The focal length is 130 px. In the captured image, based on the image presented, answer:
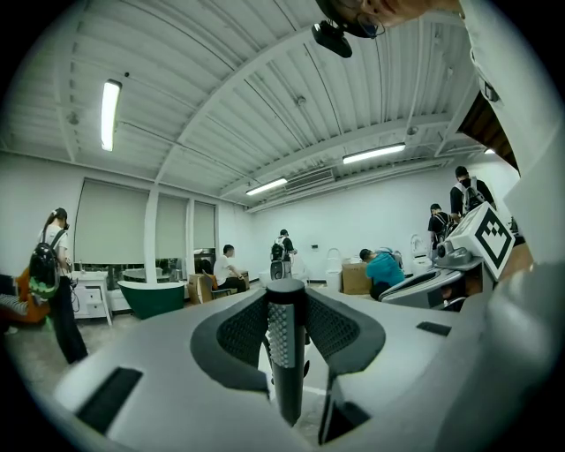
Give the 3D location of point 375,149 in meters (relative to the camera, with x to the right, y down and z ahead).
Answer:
(1.506, -1.247, 1.770)

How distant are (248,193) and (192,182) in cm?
138.5

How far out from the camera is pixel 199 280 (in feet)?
7.225

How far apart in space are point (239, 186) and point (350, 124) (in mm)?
2540

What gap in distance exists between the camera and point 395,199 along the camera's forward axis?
8.548 ft

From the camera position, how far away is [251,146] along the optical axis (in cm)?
200.4

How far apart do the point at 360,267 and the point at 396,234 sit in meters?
1.350

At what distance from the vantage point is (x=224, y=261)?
2283 mm

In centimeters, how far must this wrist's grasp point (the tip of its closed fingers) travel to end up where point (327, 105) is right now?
210.8

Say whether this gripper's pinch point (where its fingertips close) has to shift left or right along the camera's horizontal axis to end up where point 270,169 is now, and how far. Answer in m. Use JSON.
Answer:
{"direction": "left", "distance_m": 0.277}

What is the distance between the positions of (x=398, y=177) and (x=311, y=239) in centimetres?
278.1

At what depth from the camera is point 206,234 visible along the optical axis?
3.254m

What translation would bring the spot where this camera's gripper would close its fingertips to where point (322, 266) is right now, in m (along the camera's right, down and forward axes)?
(0.993, 1.014, 3.197)

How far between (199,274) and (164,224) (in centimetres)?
138.7

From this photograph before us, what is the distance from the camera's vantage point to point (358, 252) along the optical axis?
2923mm

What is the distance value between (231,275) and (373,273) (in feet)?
7.998

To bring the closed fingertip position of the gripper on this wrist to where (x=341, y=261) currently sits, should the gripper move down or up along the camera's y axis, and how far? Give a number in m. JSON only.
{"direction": "down", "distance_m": 0.792}

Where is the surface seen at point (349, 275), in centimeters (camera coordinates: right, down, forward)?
(124.3, 97.2, 231.4)

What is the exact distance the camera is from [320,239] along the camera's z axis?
3427mm

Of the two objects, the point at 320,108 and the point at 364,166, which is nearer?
the point at 320,108

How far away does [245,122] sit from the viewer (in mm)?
1528

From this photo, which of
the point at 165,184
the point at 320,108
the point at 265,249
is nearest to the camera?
the point at 320,108

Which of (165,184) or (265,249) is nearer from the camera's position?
(165,184)

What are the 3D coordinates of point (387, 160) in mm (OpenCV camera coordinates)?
(2459, -1542, 2503)

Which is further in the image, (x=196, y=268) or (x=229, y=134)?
(x=196, y=268)

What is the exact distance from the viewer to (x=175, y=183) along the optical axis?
2.366 meters

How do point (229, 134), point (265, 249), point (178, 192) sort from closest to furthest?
point (229, 134) → point (178, 192) → point (265, 249)
